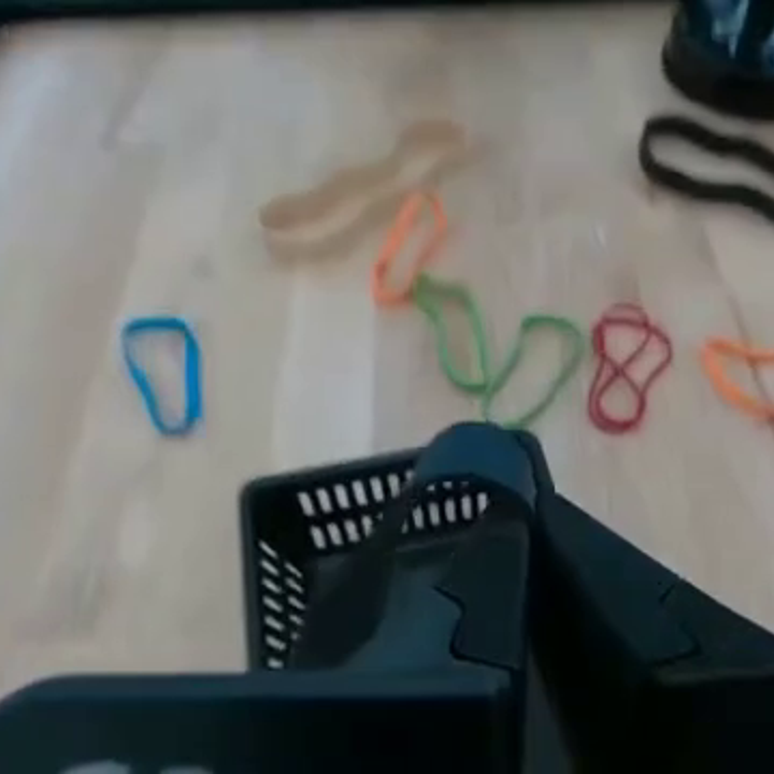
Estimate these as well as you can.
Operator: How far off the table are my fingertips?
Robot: Roughly 17.2 cm.
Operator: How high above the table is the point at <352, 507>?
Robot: Roughly 3.0 cm.
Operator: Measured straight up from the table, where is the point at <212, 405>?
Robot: Roughly 0.0 cm.
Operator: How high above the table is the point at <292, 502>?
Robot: Roughly 3.9 cm.
